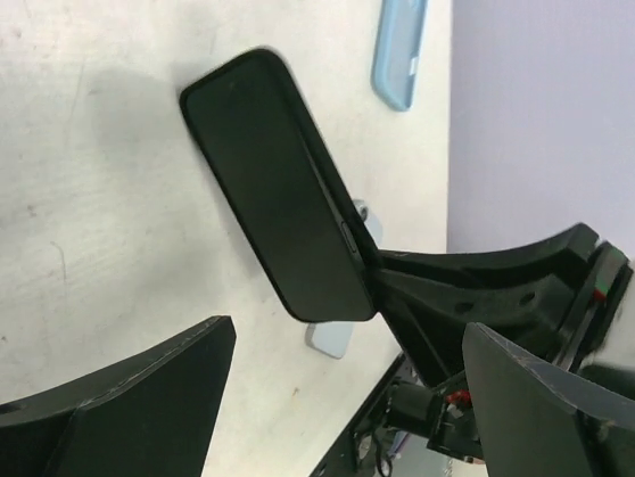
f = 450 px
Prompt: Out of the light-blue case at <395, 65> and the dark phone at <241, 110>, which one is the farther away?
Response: That would be the light-blue case.

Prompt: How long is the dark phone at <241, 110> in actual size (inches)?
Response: around 5.9 inches

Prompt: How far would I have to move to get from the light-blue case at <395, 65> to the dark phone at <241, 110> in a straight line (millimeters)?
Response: The distance is about 276 millimeters.

